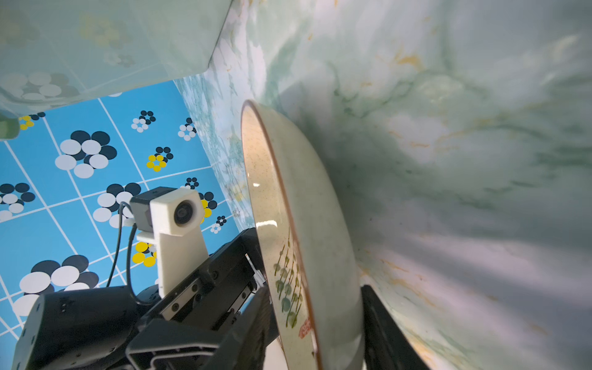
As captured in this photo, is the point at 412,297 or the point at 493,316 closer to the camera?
the point at 493,316

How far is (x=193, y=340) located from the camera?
13.1cm

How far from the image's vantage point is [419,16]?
0.203 feet

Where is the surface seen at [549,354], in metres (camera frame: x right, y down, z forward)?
(0.077, 0.054, 0.067)

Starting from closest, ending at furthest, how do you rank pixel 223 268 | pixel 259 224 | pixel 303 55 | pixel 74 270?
pixel 303 55 < pixel 259 224 < pixel 223 268 < pixel 74 270

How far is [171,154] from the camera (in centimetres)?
62.6

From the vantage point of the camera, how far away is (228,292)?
21.4cm

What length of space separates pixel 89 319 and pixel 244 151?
191mm

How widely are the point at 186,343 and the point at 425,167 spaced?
0.166 metres

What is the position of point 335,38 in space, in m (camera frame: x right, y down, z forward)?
(0.010, -0.057, 0.089)

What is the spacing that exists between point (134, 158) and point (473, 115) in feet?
2.481

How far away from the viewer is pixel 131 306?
201 mm

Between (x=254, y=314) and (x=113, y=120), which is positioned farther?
(x=113, y=120)

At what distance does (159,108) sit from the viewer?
1.991 feet

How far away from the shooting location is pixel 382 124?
0.283ft

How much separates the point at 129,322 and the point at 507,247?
0.287 m

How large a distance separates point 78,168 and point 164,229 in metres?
0.594

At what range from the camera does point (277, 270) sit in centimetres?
17.2

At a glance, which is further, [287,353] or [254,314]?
[287,353]

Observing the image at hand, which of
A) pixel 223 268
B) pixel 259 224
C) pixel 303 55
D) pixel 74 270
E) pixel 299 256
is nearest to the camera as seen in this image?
pixel 299 256

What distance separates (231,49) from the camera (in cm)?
18.0

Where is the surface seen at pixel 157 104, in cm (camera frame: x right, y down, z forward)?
(-45.5, -20.7, 60.4)
